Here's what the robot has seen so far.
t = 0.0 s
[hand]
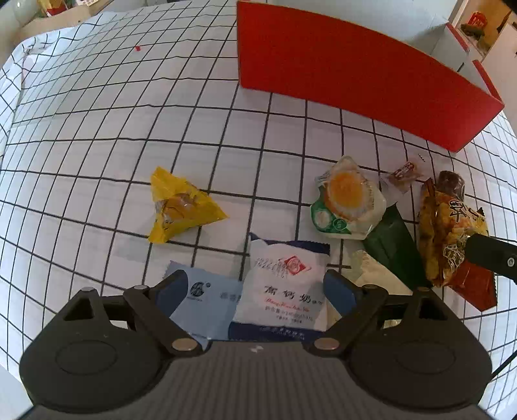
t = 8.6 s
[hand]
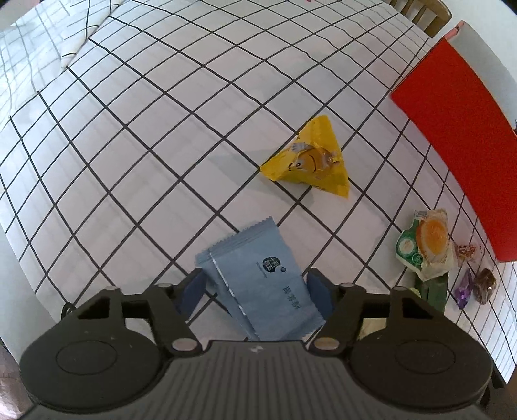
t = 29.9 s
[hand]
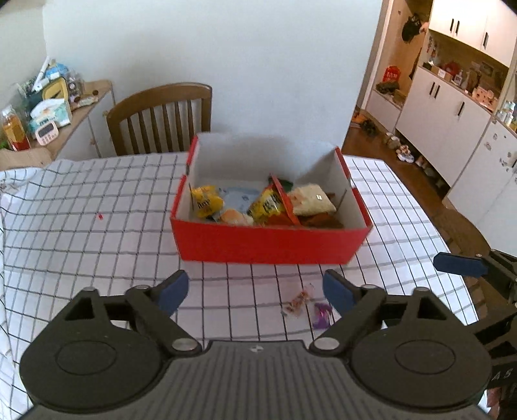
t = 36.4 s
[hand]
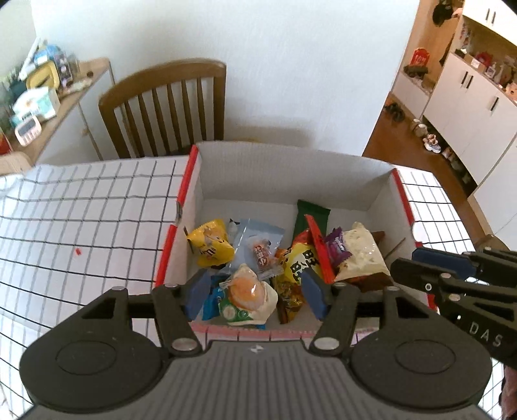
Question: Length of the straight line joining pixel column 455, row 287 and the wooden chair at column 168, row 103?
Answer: It comes to 35.4 inches.

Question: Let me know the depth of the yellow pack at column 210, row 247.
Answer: The camera is 10.8 inches from the yellow pack at column 210, row 247.

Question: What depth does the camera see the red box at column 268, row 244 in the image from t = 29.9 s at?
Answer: Looks like 12.7 inches.

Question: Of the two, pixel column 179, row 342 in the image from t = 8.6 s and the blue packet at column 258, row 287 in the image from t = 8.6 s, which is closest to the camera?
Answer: Pixel column 179, row 342 in the image from t = 8.6 s, I think.

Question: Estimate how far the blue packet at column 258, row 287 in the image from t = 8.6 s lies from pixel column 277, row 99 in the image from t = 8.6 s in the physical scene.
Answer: My estimate is 6.1 inches.

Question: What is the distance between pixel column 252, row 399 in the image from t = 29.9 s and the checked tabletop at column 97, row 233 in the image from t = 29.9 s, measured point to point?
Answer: Looks like 17.5 inches.

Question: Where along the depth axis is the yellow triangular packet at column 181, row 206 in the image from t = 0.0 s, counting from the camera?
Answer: Roughly 6.2 inches.

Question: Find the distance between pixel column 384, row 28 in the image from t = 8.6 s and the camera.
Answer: About 9.9 inches from the camera.

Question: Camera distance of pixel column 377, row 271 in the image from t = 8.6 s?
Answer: It's 6.9 inches away.

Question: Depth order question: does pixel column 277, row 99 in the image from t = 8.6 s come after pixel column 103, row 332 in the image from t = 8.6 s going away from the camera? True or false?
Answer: True.

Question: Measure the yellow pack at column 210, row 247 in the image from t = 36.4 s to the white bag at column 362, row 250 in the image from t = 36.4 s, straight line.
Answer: 6.8 inches

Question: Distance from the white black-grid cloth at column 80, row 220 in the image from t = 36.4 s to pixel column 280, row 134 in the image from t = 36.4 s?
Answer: 39.9 inches or so.

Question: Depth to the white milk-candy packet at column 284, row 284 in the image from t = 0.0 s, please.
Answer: 5.8 inches from the camera.

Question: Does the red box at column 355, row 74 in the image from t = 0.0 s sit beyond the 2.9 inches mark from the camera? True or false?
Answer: True.

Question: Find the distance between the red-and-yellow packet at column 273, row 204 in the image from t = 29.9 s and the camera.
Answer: That's 14.5 inches.

